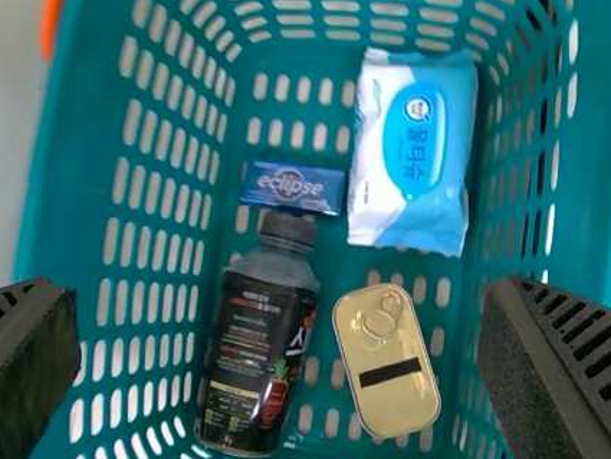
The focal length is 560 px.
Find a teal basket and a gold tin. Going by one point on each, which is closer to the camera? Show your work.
Teal basket: at (66, 194), depth: about 26.2 cm
Gold tin: at (387, 360), depth: about 38.0 cm
Comparison: 26.2 < 38.0
Closer: teal basket
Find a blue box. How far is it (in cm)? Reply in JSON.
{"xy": [293, 187], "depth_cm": 42.1}
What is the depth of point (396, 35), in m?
0.410
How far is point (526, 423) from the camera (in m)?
0.093
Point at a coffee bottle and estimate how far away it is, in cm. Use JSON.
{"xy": [258, 360], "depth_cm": 36.8}
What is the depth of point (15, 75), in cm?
33.7
